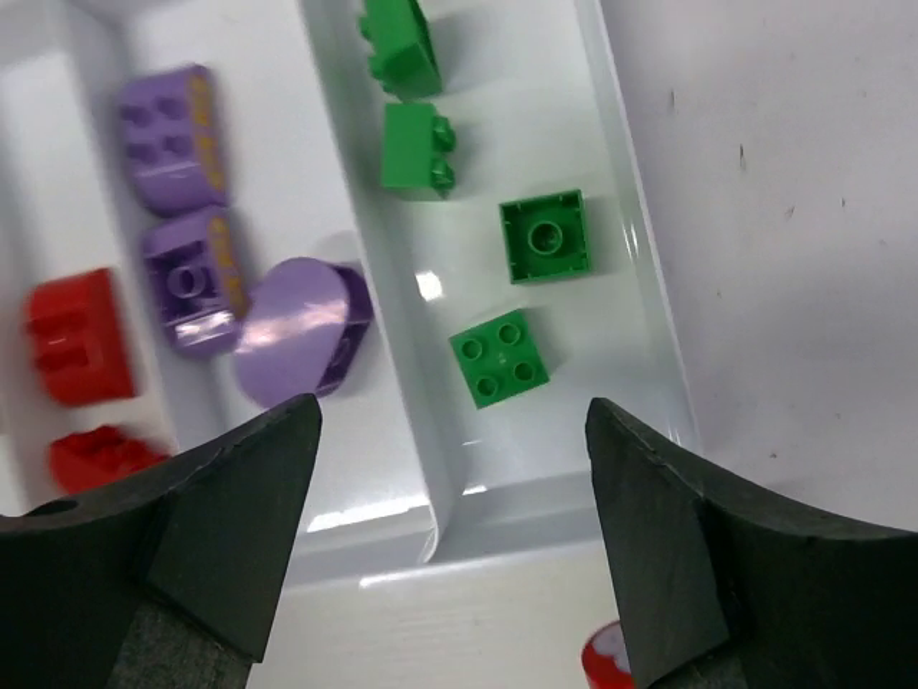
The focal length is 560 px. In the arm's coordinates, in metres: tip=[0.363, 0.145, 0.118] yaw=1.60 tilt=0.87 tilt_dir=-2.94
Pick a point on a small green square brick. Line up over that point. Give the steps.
Small green square brick: pixel (495, 352)
Where the gripper would land: (497, 384)
Offset right in the picture ≈ -0.002 m
Offset up in the picture ≈ 0.013 m
Picture right, in the arm's axes = (cos(yaw), sin(yaw)) = (cos(1.60), sin(1.60)) = (-0.029, 1.000)
Picture up, in the arm's axes = (-sin(yaw), cos(yaw)) = (-1.000, -0.029)
Move = offset right × picture right + offset up × picture up = -0.002 × (-0.029, 1.000) + 0.013 × (-1.000, -0.029) = (-0.013, -0.002) m
Goal = tip + move = (0.363, 0.145) + (-0.013, -0.002) = (0.350, 0.143) m
Length of the move = √((-0.013)² + (-0.002)²) = 0.013 m
Lined up to begin with (within 0.02 m)? 0.013 < 0.02, so yes
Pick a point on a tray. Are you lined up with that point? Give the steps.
Tray: pixel (294, 129)
Where the gripper would land: (497, 384)
Offset right in the picture ≈ -0.093 m
Offset up in the picture ≈ 0.111 m
Picture right, in the arm's axes = (cos(yaw), sin(yaw)) = (cos(1.60), sin(1.60)) = (-0.029, 1.000)
Picture up, in the arm's axes = (-sin(yaw), cos(yaw)) = (-1.000, -0.029)
Move = offset right × picture right + offset up × picture up = -0.093 × (-0.029, 1.000) + 0.111 × (-1.000, -0.029) = (-0.108, -0.096) m
Goal = tip + move = (0.363, 0.145) + (-0.108, -0.096) = (0.255, 0.049) m
Length of the move = √((-0.108)² + (-0.096)²) = 0.144 m
Lined up (within 0.02 m)? 0.144 ≥ 0.02, so no
